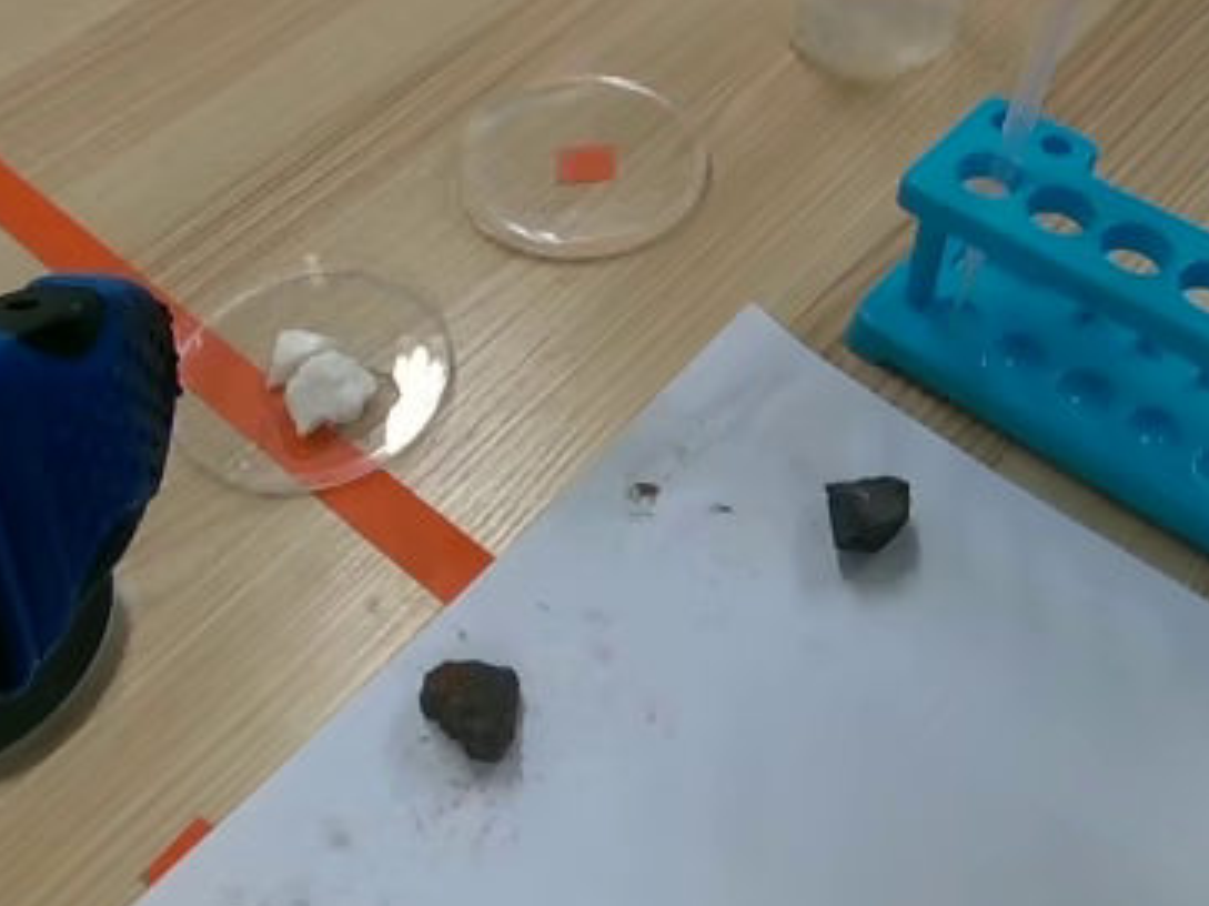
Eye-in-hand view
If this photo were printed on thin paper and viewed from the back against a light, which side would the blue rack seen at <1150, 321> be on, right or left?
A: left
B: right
A: left

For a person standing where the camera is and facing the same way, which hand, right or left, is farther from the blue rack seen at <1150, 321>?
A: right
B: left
B: left

